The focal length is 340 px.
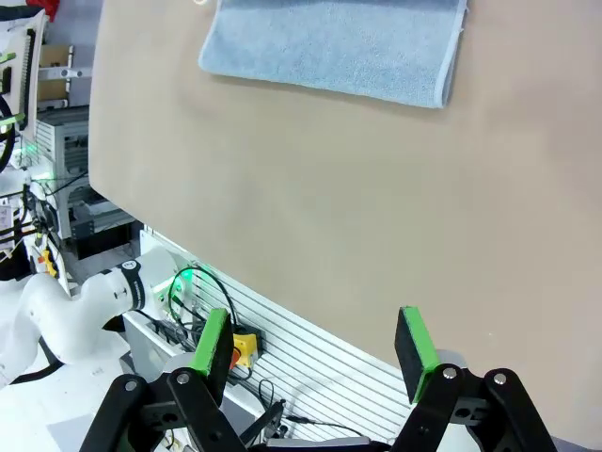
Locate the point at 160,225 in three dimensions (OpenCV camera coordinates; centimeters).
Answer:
(-27.2, -1.4, 61.9)

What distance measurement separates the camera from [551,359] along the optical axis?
0.292m

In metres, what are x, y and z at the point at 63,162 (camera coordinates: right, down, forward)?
(-1.172, -0.345, 1.367)

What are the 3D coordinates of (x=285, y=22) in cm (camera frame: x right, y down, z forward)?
(-2.0, -26.1, 36.8)

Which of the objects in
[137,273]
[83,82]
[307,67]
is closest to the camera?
[307,67]

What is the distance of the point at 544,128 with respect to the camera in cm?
25.3

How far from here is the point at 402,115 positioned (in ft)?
1.085

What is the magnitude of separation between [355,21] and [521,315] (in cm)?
36.8

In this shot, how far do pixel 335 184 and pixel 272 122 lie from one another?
11.7cm

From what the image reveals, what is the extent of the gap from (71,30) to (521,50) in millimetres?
4041

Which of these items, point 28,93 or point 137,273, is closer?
point 137,273

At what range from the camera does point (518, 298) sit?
12.02 inches

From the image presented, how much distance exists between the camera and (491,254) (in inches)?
12.35

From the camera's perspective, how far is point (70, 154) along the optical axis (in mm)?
1431

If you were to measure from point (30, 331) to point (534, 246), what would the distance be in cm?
89.3

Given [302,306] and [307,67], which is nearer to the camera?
[307,67]

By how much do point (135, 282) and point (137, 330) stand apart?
0.328m

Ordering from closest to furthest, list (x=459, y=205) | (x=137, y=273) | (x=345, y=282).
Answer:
1. (x=459, y=205)
2. (x=345, y=282)
3. (x=137, y=273)

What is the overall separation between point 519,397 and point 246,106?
0.442 m

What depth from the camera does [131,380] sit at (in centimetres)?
9.1

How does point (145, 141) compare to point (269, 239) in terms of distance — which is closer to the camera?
point (269, 239)

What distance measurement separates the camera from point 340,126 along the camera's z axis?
1.221 ft

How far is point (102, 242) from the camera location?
2.272 metres
